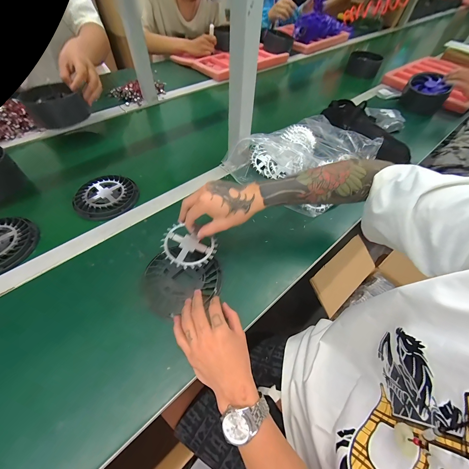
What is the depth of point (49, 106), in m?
0.604
